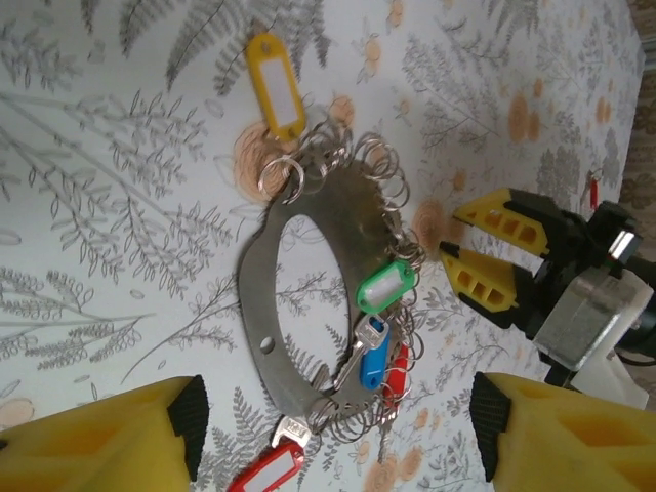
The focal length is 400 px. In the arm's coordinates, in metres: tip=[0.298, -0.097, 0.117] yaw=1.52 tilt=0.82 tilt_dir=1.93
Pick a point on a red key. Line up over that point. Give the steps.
Red key: at (393, 392)
Going straight down, the gripper lands at: (163, 303)
Gap right in the picture ≈ 0.159 m
Gap up in the picture ≈ -0.104 m
Picture right, in the arm's axes = (cos(yaw), sin(yaw)) = (cos(1.52), sin(1.52)) = (0.051, 0.999)
Picture up, in the arm's axes = (-sin(yaw), cos(yaw)) = (-0.999, 0.051)
Move = gap right * picture right + gap up * picture up = 0.159 * (0.051, 0.999) + (-0.104) * (-0.999, 0.051) = (0.112, 0.154) m
New position = tip + move = (0.298, -0.097) + (0.112, 0.154) = (0.410, 0.057) m
Length of the move = sqrt(0.112^2 + 0.154^2) = 0.190 m
Already lined up (within 0.02 m)? 0.190 >= 0.02, so no
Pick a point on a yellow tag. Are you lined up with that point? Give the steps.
Yellow tag: at (268, 58)
Going straight down, the gripper lands at: (163, 303)
Gap right in the picture ≈ 0.055 m
Gap up in the picture ≈ 0.106 m
Picture right, in the arm's axes = (cos(yaw), sin(yaw)) = (cos(1.52), sin(1.52)) = (0.051, 0.999)
Picture up, in the arm's axes = (-sin(yaw), cos(yaw)) = (-0.999, 0.051)
Move = gap right * picture right + gap up * picture up = 0.055 * (0.051, 0.999) + 0.106 * (-0.999, 0.051) = (-0.103, 0.060) m
New position = tip + move = (0.298, -0.097) + (-0.103, 0.060) = (0.195, -0.037) m
Length of the move = sqrt((-0.103)^2 + 0.060^2) = 0.119 m
Lined up (within 0.02 m)? 0.119 >= 0.02, so no
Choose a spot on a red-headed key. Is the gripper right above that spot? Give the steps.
Red-headed key: at (281, 463)
Going straight down, the gripper lands at: (163, 303)
Gap right in the picture ≈ 0.057 m
Gap up in the picture ≈ -0.107 m
Picture right, in the arm's axes = (cos(yaw), sin(yaw)) = (cos(1.52), sin(1.52)) = (0.051, 0.999)
Picture up, in the arm's axes = (-sin(yaw), cos(yaw)) = (-0.999, 0.051)
Move = gap right * picture right + gap up * picture up = 0.057 * (0.051, 0.999) + (-0.107) * (-0.999, 0.051) = (0.110, 0.051) m
New position = tip + move = (0.298, -0.097) + (0.110, 0.051) = (0.408, -0.046) m
Length of the move = sqrt(0.110^2 + 0.051^2) = 0.121 m
Lined up (within 0.02 m)? 0.121 >= 0.02, so no
